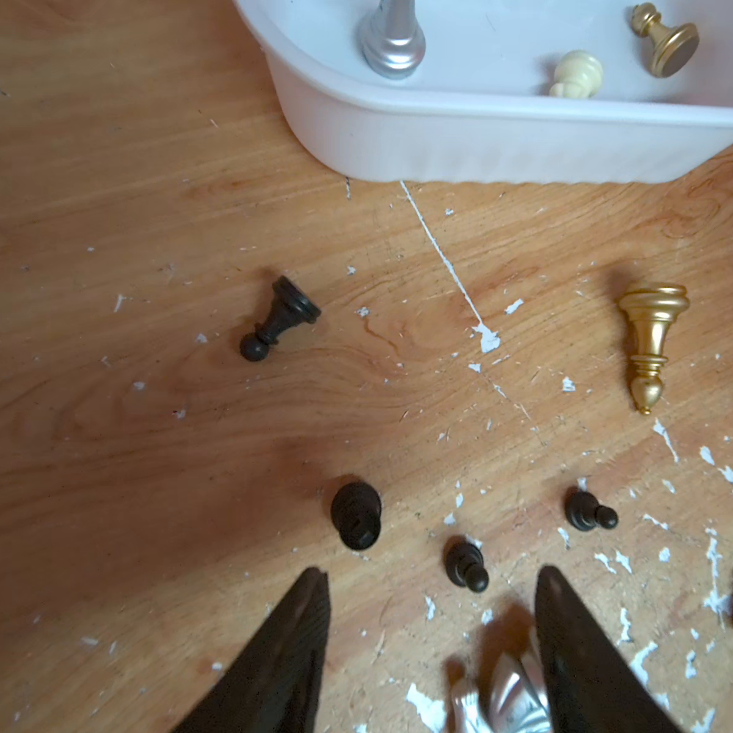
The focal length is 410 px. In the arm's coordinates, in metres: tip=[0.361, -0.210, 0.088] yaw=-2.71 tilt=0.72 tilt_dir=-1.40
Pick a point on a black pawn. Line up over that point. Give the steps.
Black pawn: at (465, 565)
Going straight down, the gripper lands at: (388, 531)
Error right in the picture ≈ 0.027 m
Error up in the picture ≈ -0.010 m
Picture right, in the arm's axes = (cos(yaw), sin(yaw)) = (cos(-2.71), sin(-2.71)) = (-0.908, -0.418)
Picture up, in the arm's axes = (-sin(yaw), cos(yaw)) = (0.418, -0.908)
Move = error right × picture right + error up × picture up = 0.027 × (-0.908, -0.418) + (-0.010) × (0.418, -0.908) = (-0.029, -0.002) m
Target = tip + move = (0.361, -0.210) + (-0.029, -0.002) = (0.332, -0.212) m
Length of the move = √((-0.029)² + (-0.002)²) = 0.029 m
Already lined up (within 0.02 m)? 0.029 ≥ 0.02, so no
